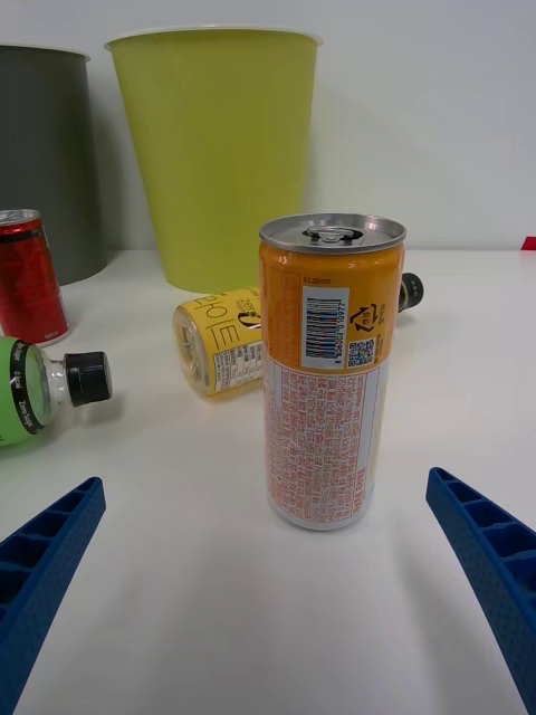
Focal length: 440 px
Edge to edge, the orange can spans 4.8 cm.
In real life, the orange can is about 13.8 cm long.
